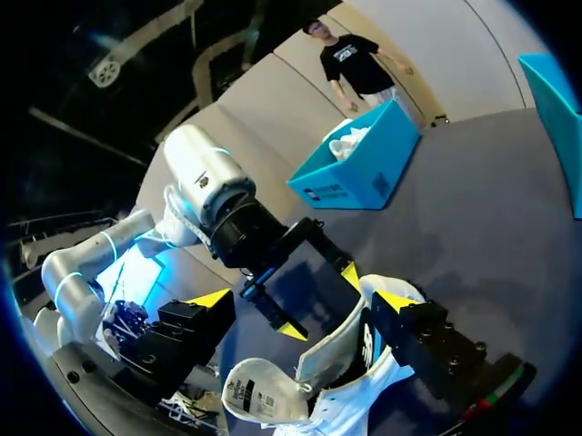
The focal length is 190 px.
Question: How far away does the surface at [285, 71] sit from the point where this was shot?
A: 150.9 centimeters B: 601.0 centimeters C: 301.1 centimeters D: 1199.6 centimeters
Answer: A

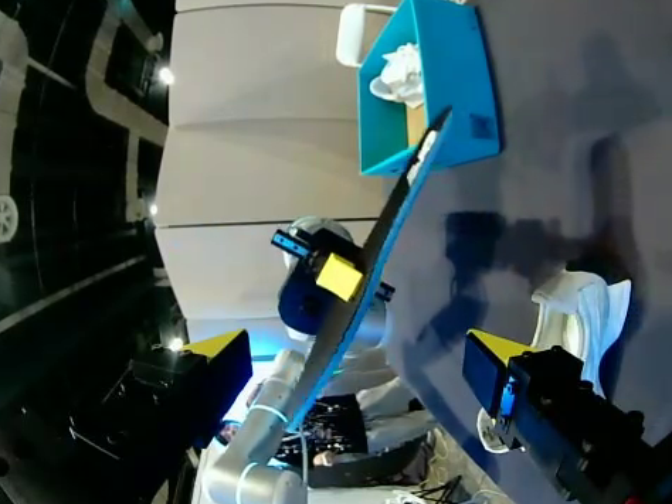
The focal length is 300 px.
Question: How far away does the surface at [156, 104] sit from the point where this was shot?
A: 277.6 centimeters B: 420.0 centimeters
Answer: B

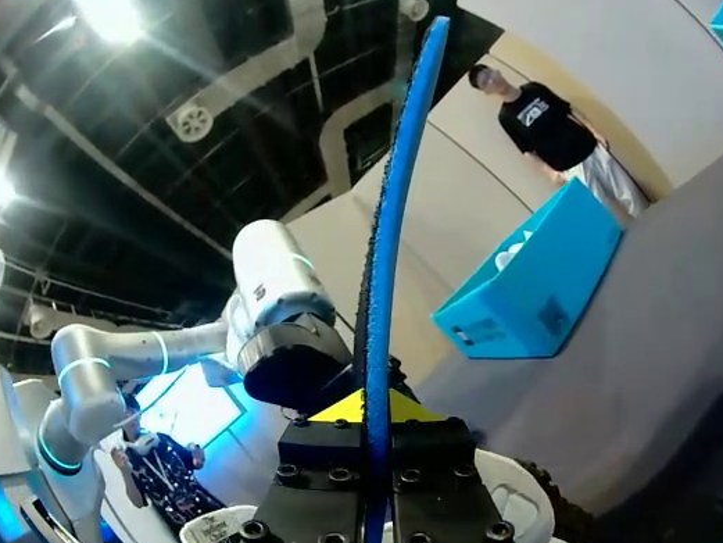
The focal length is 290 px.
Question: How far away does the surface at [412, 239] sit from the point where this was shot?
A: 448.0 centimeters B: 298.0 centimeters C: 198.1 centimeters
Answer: C

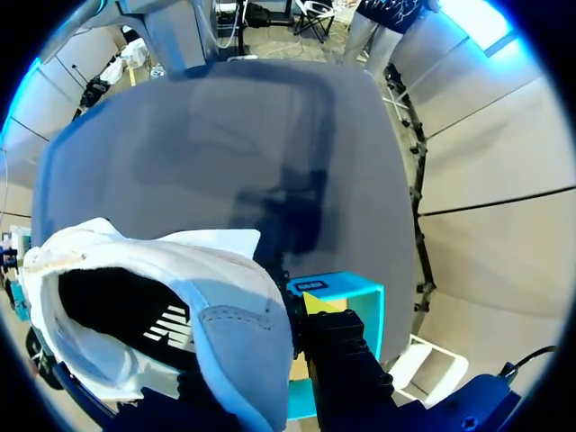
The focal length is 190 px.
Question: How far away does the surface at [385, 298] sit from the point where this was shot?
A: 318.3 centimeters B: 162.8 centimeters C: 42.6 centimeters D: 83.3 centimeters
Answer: C

